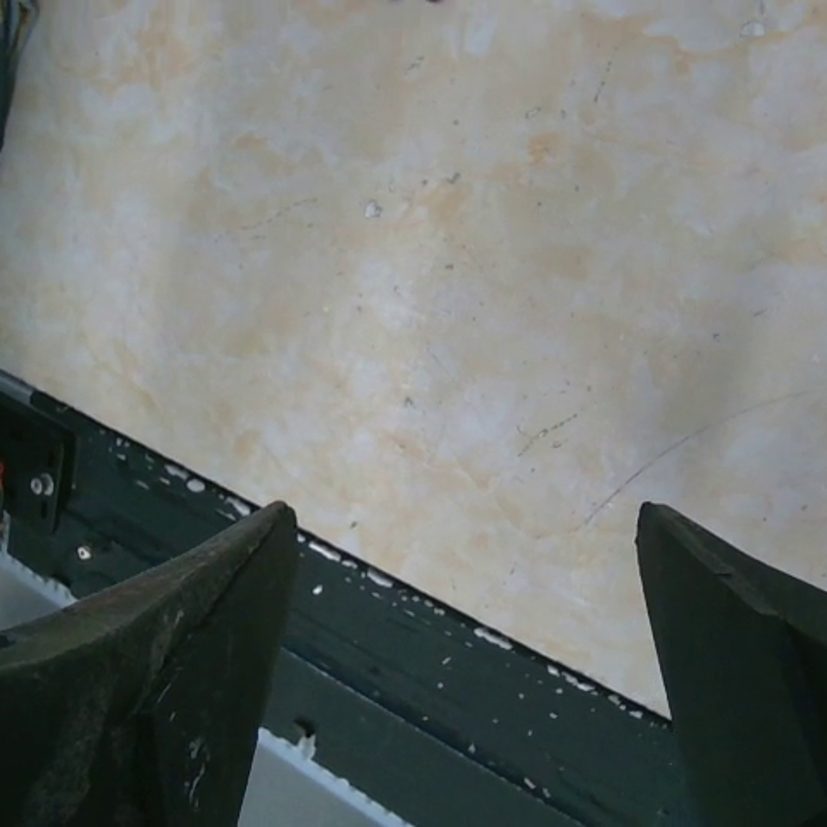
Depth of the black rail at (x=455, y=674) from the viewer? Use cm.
32.1 centimeters or so.
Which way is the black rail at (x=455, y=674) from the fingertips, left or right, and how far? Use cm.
Roughly 1.1 centimeters left.
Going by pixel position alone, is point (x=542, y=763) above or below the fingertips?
Point (x=542, y=763) appears below the fingertips in the photo.
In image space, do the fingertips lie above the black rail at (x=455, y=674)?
Yes.
